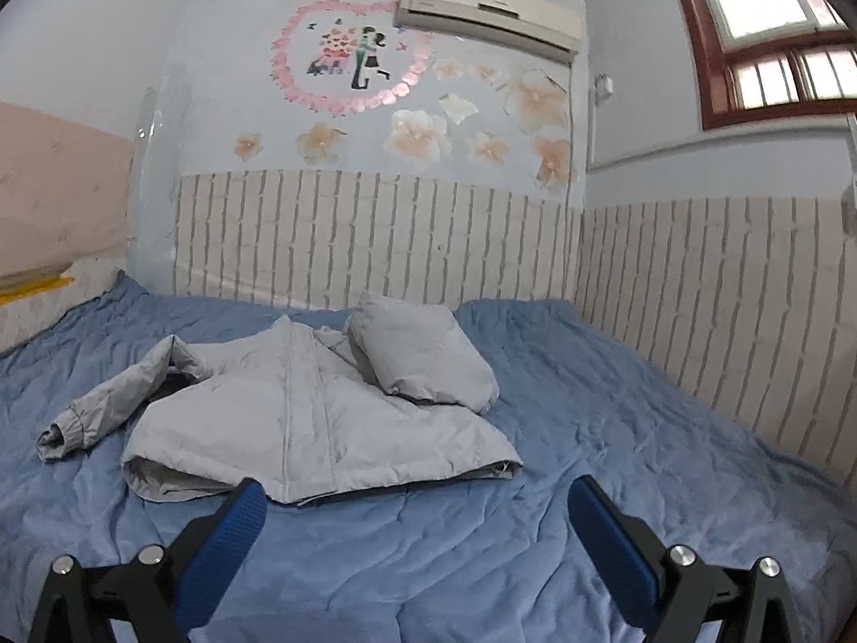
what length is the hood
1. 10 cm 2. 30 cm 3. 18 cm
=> 2.
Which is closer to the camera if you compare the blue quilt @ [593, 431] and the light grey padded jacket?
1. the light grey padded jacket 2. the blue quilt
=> 1.
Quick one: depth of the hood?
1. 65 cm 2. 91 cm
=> 1.
